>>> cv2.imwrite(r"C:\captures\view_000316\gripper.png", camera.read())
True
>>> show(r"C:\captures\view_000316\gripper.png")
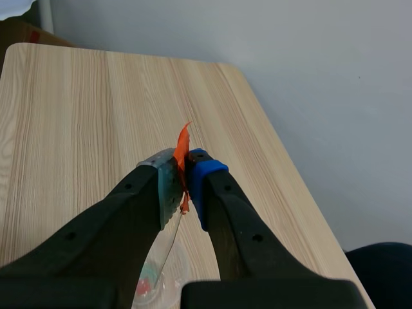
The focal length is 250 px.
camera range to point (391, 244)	50.9 centimetres
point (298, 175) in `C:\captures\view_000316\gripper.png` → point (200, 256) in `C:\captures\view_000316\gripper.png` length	32.2 centimetres
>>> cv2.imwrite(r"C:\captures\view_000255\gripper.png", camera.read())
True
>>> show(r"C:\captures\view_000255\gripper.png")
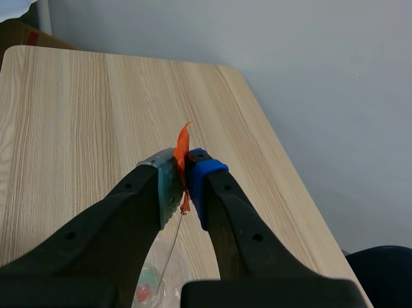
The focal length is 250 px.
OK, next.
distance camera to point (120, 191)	8.7 centimetres
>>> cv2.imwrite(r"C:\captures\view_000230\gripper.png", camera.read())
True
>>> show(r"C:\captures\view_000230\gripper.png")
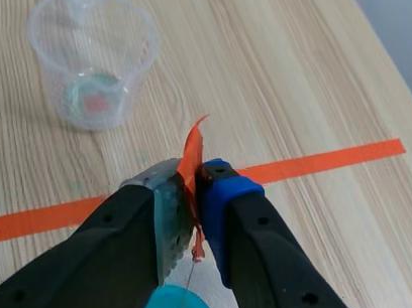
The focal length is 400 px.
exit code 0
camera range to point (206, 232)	12.1 centimetres
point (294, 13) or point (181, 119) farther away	point (294, 13)
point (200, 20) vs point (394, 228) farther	point (200, 20)
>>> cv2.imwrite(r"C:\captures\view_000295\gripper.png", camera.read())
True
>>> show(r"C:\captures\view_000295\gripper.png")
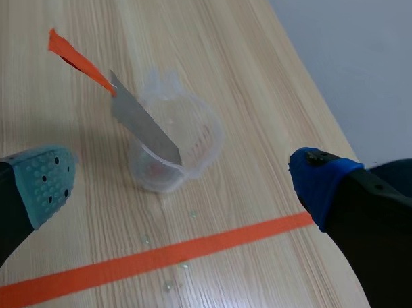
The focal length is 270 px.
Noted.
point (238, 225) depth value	33.6 centimetres
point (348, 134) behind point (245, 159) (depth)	64.8 centimetres
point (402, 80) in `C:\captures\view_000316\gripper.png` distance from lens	69.2 centimetres
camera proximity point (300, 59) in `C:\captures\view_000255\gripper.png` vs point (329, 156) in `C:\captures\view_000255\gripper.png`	point (300, 59) in `C:\captures\view_000255\gripper.png`
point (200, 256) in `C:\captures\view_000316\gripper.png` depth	41.5 centimetres
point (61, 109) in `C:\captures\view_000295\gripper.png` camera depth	31.1 centimetres
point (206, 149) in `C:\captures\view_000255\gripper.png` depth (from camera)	56.5 centimetres
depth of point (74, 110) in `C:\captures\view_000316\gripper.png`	50.6 centimetres
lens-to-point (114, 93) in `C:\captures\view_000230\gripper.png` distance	29.3 centimetres
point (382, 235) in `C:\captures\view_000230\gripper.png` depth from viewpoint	39.5 centimetres
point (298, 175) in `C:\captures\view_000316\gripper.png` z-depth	60.9 centimetres
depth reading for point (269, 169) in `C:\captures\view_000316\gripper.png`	58.9 centimetres
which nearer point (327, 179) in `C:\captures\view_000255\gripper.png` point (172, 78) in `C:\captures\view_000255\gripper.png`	point (172, 78) in `C:\captures\view_000255\gripper.png`
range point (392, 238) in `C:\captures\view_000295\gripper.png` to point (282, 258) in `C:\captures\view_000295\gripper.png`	30.1 centimetres
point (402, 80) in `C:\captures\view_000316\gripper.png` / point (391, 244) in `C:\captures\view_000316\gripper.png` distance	46.1 centimetres
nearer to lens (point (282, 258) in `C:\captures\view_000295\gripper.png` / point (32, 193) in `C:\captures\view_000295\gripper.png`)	point (32, 193) in `C:\captures\view_000295\gripper.png`
